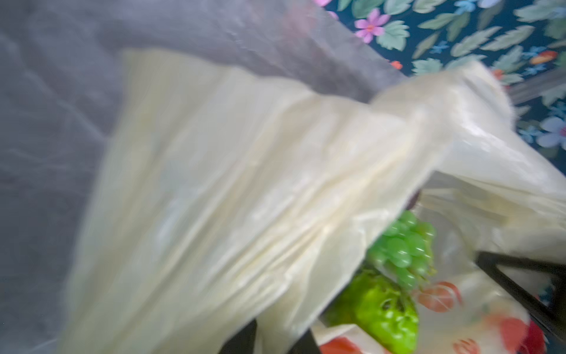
Between point 76,226 and point 114,13, the one more in the foreground is point 76,226.
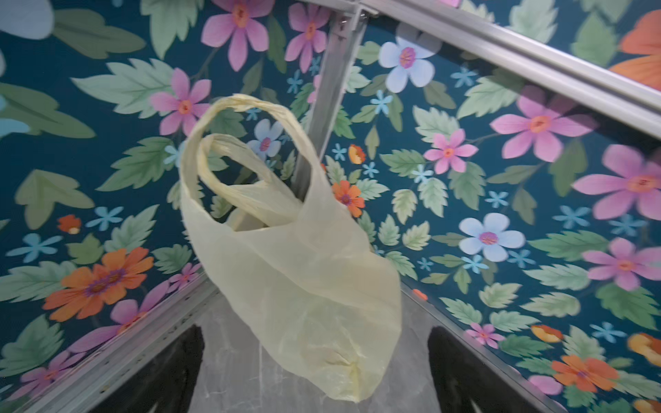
Between point 378,198 and point 438,386, the one more in the foreground is point 438,386.
